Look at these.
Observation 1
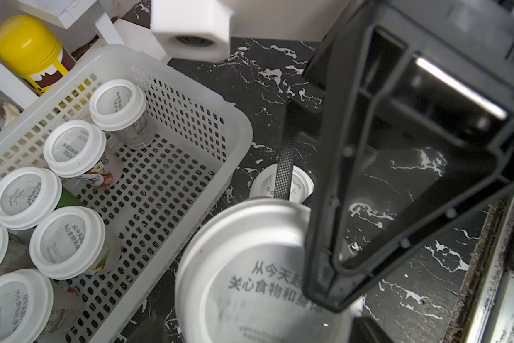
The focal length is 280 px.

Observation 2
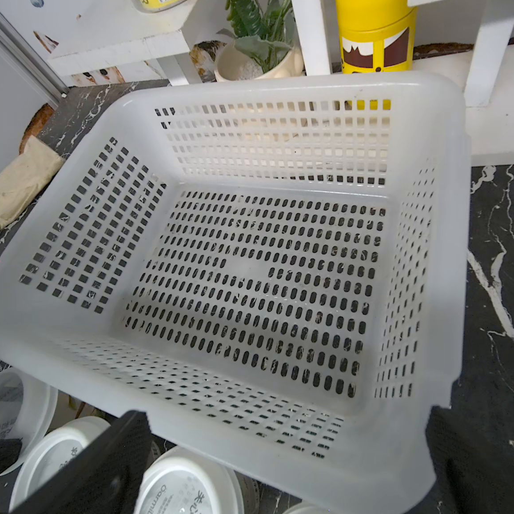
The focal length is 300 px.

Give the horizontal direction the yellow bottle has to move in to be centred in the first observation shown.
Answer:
right
